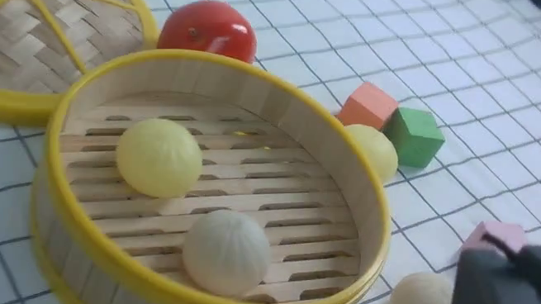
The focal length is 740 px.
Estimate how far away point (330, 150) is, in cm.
52.4
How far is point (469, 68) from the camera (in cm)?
75.7
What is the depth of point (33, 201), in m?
0.438
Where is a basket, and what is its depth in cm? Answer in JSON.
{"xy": [287, 173], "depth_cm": 51.8}
